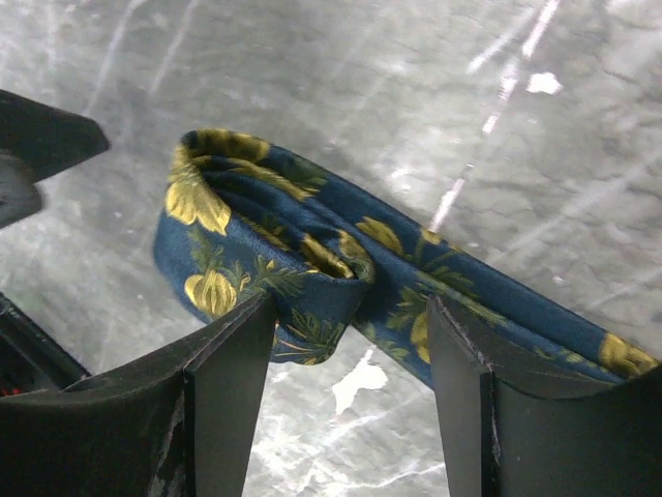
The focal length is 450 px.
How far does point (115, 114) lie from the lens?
8.81 inches

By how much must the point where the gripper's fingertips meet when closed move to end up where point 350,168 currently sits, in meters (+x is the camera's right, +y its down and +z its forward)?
(0.001, -0.048, 0.017)

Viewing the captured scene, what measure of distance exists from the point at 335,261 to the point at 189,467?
0.271ft

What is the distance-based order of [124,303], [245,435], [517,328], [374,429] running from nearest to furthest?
1. [245,435]
2. [517,328]
3. [374,429]
4. [124,303]

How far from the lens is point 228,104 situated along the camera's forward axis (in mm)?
188

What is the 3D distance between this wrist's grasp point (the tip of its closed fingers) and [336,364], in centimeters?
5.4

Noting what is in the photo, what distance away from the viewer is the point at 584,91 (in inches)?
4.81

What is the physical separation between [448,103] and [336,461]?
162 mm

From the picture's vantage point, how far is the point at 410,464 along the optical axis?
18.6 cm

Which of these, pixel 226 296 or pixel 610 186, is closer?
pixel 610 186

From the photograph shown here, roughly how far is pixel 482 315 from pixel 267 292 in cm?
7.0

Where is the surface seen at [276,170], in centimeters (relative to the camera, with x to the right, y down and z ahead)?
(-2.0, -2.9, 17.1)

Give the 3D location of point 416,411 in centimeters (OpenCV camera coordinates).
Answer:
(3.4, 6.5, 17.8)

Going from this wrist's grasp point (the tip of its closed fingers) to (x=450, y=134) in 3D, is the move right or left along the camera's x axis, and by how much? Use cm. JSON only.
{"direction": "right", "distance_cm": 3.3}

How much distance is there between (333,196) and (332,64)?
0.153 feet

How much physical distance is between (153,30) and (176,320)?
5.41 inches

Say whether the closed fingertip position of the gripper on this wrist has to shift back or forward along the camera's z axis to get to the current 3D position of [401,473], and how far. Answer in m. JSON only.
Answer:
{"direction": "forward", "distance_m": 0.040}

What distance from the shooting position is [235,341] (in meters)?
0.107

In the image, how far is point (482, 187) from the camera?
0.143 m

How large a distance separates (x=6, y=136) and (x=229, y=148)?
0.083 metres

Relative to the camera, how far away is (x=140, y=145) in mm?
220

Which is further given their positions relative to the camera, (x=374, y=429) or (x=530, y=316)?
(x=374, y=429)

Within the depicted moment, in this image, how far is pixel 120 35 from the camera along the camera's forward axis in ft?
0.685

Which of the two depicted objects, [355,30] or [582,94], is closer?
[582,94]

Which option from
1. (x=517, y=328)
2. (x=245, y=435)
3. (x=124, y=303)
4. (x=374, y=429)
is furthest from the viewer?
(x=124, y=303)

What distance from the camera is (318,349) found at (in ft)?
0.494

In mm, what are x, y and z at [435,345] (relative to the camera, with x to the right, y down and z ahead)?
(29, 27, 123)
